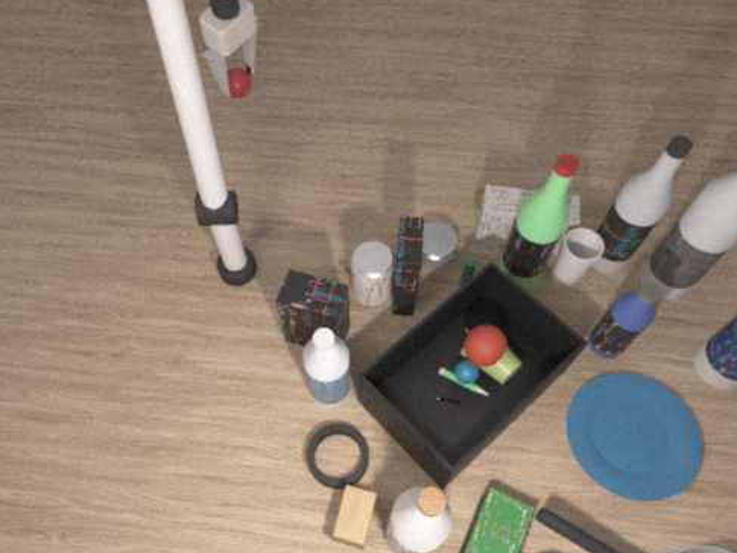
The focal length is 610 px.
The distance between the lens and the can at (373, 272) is 101.9 cm.
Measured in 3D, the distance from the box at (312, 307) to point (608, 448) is 52.7 cm.
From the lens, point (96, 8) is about 152.5 cm away.
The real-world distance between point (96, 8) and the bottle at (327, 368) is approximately 119.5 cm.
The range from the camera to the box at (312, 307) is 93.6 cm.
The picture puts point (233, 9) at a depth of 106.7 cm.
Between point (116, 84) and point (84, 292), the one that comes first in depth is point (84, 292).
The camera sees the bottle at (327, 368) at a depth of 88.0 cm.
